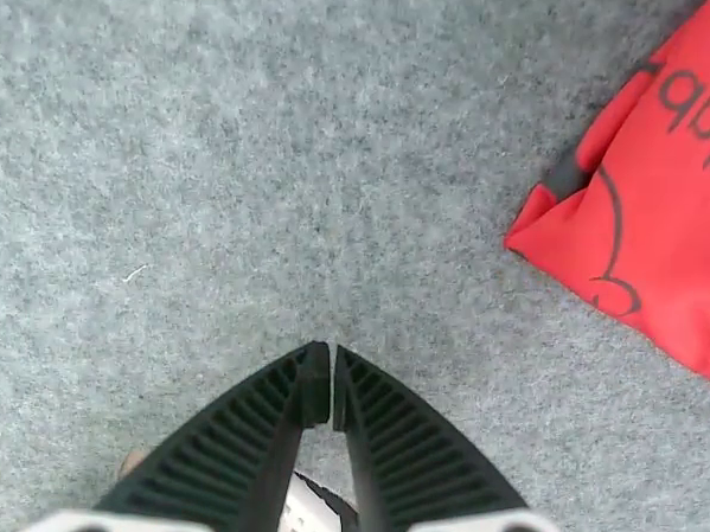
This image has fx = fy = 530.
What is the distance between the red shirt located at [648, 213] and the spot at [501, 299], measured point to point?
approximately 6.5 cm
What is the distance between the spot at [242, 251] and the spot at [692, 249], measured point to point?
approximately 16.6 cm
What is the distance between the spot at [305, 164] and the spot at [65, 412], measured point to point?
approximately 16.8 cm
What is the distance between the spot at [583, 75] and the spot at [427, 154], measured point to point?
approximately 6.0 cm
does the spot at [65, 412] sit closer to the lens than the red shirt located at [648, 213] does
nope
